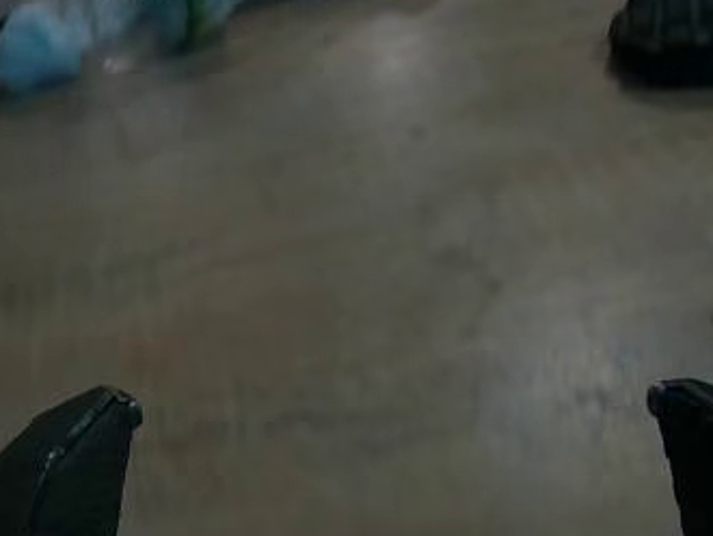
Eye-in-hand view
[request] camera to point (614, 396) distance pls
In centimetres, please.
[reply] Roughly 27.3 centimetres
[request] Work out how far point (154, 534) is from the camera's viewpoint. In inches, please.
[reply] Roughly 9.8 inches
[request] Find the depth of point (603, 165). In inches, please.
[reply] Roughly 15.1 inches
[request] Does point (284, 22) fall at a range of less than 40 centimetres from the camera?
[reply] Nope
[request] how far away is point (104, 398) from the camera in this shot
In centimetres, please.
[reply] Roughly 10.4 centimetres
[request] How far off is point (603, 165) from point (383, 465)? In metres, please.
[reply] Roughly 0.188 metres
